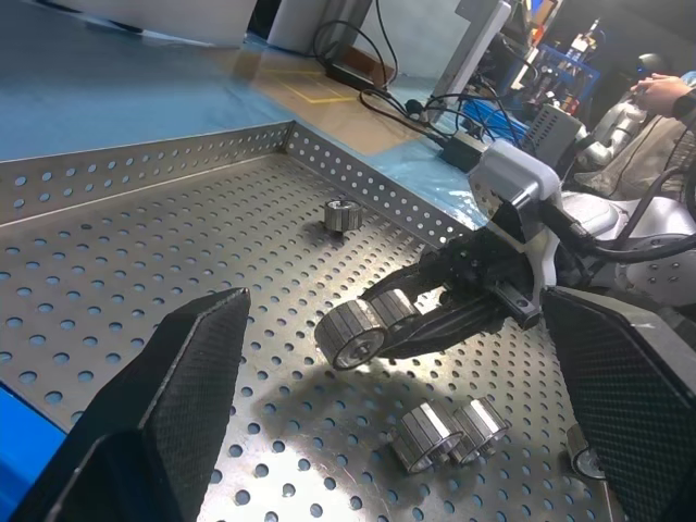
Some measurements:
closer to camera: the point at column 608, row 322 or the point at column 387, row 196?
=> The point at column 608, row 322
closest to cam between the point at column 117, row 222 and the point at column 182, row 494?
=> The point at column 182, row 494
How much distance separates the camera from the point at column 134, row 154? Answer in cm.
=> 28.9 centimetres
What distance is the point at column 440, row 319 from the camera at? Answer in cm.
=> 25.1 centimetres
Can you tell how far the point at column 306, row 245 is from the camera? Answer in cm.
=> 35.4 centimetres
